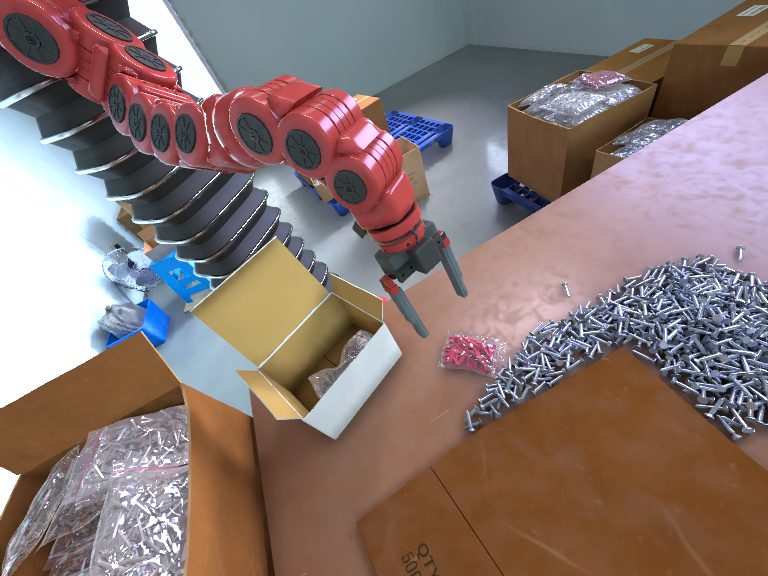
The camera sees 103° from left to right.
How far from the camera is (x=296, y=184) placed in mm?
2980

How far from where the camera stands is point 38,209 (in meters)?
2.04

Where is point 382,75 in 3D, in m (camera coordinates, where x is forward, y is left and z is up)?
(3.829, 0.019, 2.677)

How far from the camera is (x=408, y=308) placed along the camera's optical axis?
0.42 m

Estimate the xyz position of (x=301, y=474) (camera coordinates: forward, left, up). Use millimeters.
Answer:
(523, 142, -321)

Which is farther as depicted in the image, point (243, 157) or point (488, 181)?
point (488, 181)

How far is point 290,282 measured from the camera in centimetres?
57.3

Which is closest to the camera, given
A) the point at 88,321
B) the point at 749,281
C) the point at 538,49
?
the point at 749,281

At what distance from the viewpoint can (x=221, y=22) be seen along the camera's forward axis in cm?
295.5

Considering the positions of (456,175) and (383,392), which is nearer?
(383,392)

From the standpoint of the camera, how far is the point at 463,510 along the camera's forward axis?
42.0cm

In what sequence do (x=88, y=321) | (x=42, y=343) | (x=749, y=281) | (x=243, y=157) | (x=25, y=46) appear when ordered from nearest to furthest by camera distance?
1. (x=243, y=157)
2. (x=25, y=46)
3. (x=749, y=281)
4. (x=42, y=343)
5. (x=88, y=321)

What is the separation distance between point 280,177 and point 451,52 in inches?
113.70

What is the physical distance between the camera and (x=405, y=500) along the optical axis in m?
0.45

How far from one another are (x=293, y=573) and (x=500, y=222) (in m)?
1.79

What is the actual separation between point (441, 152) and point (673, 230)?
2172 mm

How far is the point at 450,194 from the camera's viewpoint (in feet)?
6.97

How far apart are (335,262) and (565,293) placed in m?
1.62

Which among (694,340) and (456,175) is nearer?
(694,340)

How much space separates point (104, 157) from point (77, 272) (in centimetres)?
204.3

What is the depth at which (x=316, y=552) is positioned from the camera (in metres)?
0.45

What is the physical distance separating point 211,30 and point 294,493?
406.0 cm

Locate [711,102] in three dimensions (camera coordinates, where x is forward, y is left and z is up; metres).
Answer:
(1.199, -1.292, 0.732)
